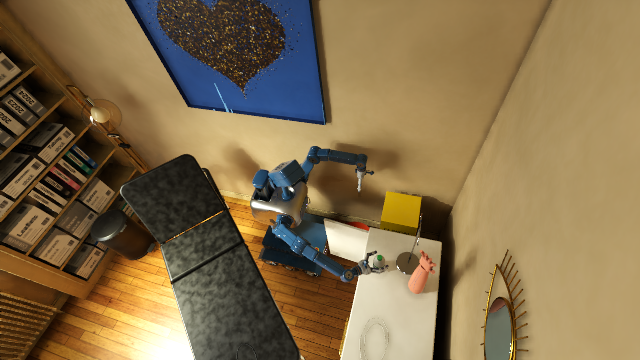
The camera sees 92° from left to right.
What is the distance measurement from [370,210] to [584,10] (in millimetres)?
2073

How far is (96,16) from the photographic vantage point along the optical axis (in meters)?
1.852

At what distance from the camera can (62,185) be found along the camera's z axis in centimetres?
266.8

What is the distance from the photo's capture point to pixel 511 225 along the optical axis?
1162 mm

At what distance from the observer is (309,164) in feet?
7.012

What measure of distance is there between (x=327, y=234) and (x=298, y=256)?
0.411 meters

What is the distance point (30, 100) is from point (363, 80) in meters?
2.372

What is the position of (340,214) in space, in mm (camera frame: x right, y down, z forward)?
(198, 333, 3013)

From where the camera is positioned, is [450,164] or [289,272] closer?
[450,164]

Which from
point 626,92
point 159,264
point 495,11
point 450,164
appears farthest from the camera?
point 159,264

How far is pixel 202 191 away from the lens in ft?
7.857

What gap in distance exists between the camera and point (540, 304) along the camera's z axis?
2.802 ft

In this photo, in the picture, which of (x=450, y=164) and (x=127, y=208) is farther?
(x=127, y=208)

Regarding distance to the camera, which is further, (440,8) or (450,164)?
(450,164)

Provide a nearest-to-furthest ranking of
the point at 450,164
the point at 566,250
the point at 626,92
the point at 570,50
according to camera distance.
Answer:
the point at 626,92 < the point at 566,250 < the point at 570,50 < the point at 450,164

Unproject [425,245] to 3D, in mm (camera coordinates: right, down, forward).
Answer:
(696, 432, 2056)

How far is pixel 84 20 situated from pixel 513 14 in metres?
2.327

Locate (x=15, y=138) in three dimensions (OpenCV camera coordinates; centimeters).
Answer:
(-214.8, -29.3, 219.9)

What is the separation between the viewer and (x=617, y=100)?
2.241 ft

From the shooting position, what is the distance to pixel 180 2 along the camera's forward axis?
5.151 ft

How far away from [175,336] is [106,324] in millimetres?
677

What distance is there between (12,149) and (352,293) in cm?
290.9

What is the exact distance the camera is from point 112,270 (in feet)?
9.990
